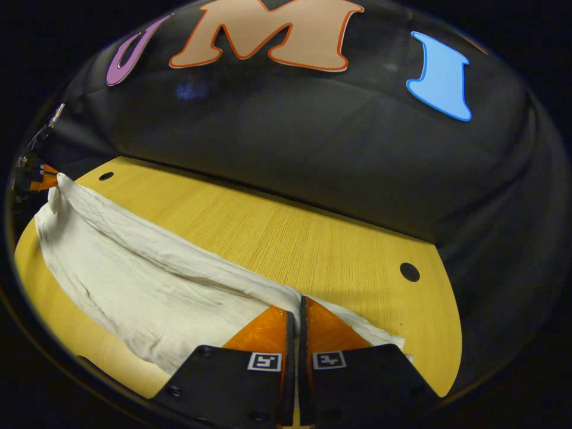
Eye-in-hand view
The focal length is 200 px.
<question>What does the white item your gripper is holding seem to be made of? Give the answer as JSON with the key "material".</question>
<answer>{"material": "fabric"}</answer>
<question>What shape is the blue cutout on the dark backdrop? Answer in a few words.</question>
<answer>The capital letter I</answer>
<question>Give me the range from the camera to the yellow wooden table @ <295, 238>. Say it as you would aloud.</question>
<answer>thirty-two centimetres</answer>
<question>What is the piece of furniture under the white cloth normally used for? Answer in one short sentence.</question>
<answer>It is normally used as a flat surface to put things on or work at.</answer>
